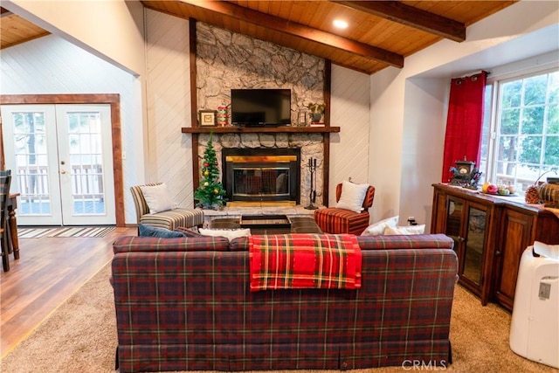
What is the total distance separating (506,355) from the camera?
233 cm

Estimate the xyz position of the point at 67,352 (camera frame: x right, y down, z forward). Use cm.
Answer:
(-139, 109, 234)

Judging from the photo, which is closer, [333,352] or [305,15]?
[333,352]

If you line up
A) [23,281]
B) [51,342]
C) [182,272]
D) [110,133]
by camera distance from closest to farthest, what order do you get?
[182,272], [51,342], [23,281], [110,133]

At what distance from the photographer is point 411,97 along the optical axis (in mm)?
4527

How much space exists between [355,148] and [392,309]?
4053 mm

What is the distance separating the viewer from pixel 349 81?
5.75m

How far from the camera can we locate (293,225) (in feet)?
12.7

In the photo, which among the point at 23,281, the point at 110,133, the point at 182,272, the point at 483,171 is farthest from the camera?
the point at 110,133

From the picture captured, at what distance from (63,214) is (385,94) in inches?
211

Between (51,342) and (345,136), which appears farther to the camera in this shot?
(345,136)

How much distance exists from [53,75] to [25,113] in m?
0.74

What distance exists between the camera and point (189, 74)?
5531 millimetres

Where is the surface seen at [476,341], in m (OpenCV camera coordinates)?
(1.38, 1.08, 2.50)

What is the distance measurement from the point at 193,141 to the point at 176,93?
80 centimetres

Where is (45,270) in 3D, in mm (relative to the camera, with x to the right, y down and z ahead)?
(-2503, 898, 3814)

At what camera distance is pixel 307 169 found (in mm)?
5871

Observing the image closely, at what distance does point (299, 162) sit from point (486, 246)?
3.29 metres

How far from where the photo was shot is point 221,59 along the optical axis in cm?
553

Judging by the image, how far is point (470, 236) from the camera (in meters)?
3.26

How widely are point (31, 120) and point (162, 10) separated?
267 centimetres

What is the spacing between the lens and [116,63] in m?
4.36

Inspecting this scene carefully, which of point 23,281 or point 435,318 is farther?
point 23,281
